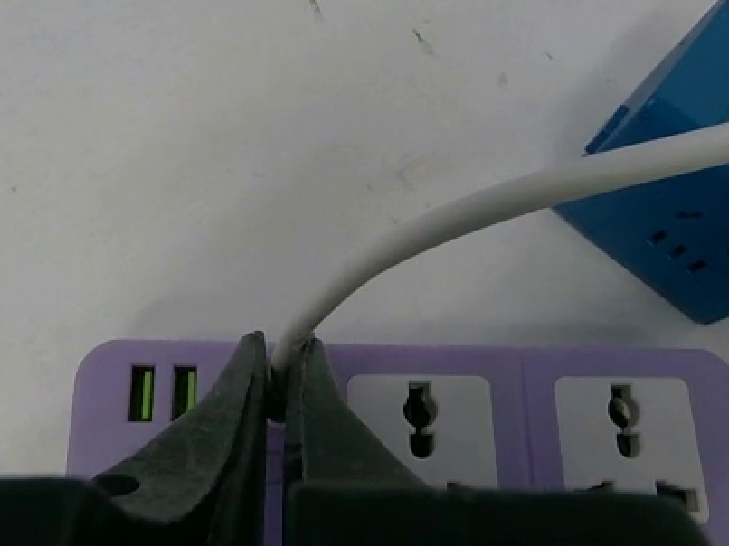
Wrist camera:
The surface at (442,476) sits 169 millimeters from the camera.
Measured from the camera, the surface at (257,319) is 195 millimeters away.
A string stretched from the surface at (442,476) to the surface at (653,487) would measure 54 millimeters.
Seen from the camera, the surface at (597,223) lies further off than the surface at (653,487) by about 32 millimeters.
